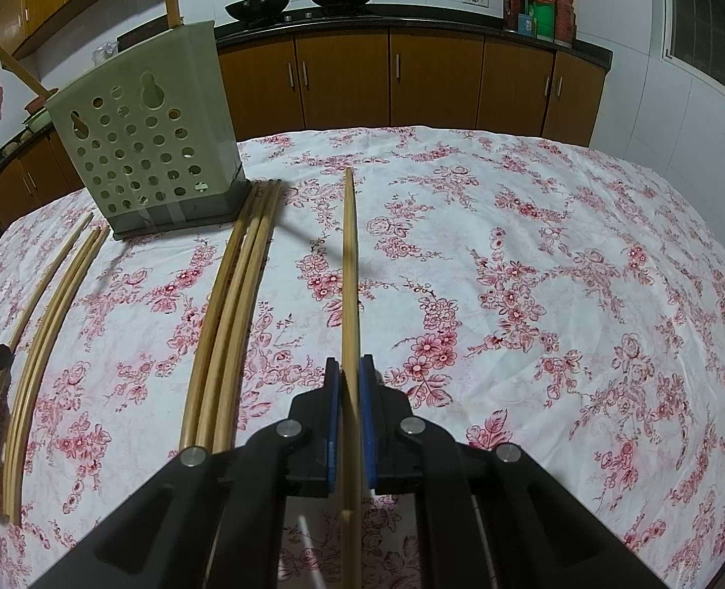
How far back from pixel 222,458 is pixel 593,234 along the optical axis?
Options: 20.9 cm | 32.9 cm | 51.7 cm | 13.3 cm
=> 13.3 cm
What depth does the camera see pixel 379,167 at?
Options: 43.2 cm | 8.9 cm | 25.5 cm | 15.0 cm
=> 25.5 cm
What depth would a depth sensor at the camera report for pixel 295,78?
Options: 156.9 cm | 70.3 cm | 105.0 cm | 47.0 cm
=> 105.0 cm
Estimate the true distance between pixel 315,197 and pixel 557,379.
Options: 35.4 cm | 19.9 cm | 11.2 cm
=> 19.9 cm
How far away does pixel 315,197 sit from the point where this was shot?
Options: 48.8 cm | 106.2 cm | 22.5 cm
=> 22.5 cm
Is it more than 9 cm from the camera to pixel 337,350?
Options: Yes | No
=> Yes
how far between pixel 222,458 and pixel 379,167
Options: 11.6 cm | 24.8 cm | 17.0 cm
=> 24.8 cm
What distance is pixel 557,379 from the camera at?
Options: 12.5 cm | 6.5 cm
=> 12.5 cm
